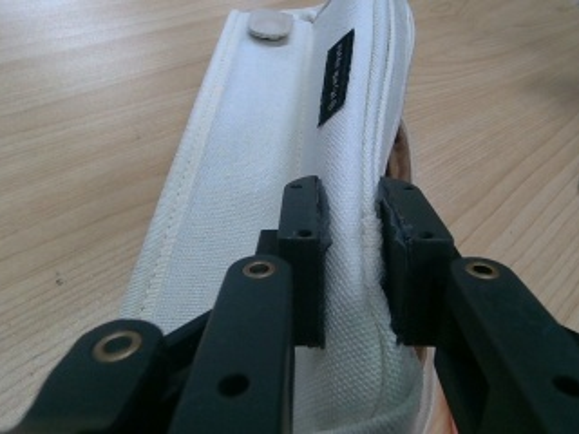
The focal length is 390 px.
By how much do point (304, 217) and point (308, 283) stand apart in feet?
0.050

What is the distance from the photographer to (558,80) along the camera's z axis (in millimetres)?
308

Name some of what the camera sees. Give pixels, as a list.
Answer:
- white canvas pencil case (303, 163)

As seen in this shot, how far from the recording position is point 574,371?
48 mm

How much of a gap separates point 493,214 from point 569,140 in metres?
0.113

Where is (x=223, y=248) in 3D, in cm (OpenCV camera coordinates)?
(-2.8, 1.3, 17.0)

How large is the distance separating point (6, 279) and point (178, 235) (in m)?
0.063

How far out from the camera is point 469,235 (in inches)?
8.07

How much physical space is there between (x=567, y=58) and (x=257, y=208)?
33.4cm

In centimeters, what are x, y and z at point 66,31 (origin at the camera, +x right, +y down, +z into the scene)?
(-12.7, -10.6, 23.5)

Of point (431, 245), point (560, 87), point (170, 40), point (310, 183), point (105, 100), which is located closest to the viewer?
point (431, 245)

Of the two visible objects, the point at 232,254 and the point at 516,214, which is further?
the point at 516,214

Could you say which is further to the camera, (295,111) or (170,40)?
(170,40)

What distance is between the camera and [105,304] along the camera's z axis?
6.21 inches

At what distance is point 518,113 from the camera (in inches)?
10.76

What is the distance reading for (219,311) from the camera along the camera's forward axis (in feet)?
0.216

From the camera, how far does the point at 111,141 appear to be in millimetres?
199

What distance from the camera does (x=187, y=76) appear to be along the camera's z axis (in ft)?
0.761
